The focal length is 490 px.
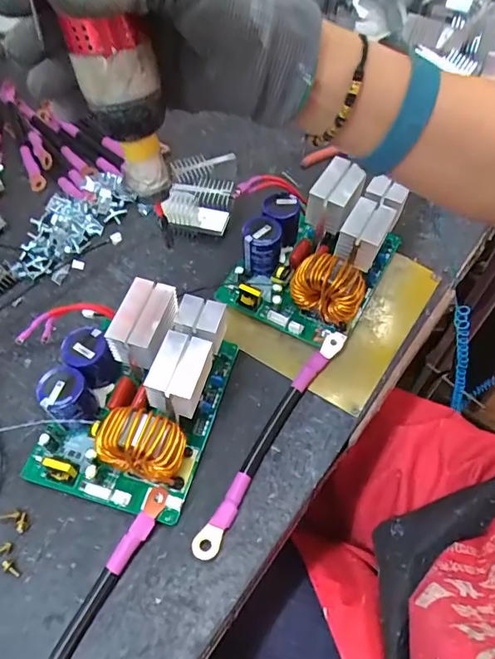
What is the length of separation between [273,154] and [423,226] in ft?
0.58

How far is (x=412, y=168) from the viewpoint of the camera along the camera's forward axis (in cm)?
29.4

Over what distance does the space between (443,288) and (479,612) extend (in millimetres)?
262

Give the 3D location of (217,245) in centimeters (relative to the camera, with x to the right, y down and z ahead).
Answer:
(-3.0, -8.3, 47.8)

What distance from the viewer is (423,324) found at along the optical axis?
0.43m

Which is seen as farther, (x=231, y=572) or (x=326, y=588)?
(x=326, y=588)

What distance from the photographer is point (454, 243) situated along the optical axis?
0.47 meters

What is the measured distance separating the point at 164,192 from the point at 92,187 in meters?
0.26

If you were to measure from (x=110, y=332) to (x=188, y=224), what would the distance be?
174 millimetres

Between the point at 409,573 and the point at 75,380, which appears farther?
the point at 409,573

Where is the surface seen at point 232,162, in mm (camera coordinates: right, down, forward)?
(-17, -181, 526)

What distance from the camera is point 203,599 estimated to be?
31.3cm

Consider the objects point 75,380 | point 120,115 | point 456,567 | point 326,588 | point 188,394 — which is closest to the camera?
point 120,115

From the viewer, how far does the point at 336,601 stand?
444 mm

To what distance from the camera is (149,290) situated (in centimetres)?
35.9

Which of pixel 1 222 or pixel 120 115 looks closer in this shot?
pixel 120 115

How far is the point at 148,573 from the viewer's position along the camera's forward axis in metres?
0.32

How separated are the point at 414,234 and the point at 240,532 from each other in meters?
0.33

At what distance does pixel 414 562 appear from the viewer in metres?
0.42

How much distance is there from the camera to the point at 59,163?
0.54m

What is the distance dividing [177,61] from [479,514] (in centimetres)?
43.6

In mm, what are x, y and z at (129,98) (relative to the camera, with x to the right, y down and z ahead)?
(-59, -116, 244)

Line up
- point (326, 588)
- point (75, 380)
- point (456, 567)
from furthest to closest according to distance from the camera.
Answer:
point (326, 588), point (456, 567), point (75, 380)
